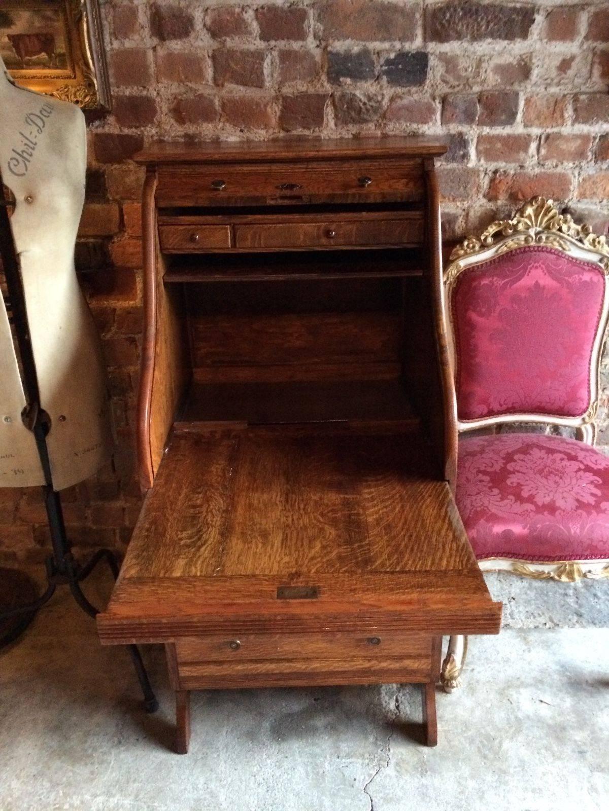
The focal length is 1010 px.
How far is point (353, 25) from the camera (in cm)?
237.8
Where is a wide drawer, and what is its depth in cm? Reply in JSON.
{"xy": [288, 181], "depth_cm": 218.3}
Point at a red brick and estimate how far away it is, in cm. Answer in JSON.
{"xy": [530, 186], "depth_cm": 253.8}
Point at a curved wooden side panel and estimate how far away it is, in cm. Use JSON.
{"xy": [439, 327], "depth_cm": 215.8}
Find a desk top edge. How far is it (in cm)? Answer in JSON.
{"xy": [289, 150], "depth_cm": 215.2}
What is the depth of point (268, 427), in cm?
240.0
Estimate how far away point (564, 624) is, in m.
2.618
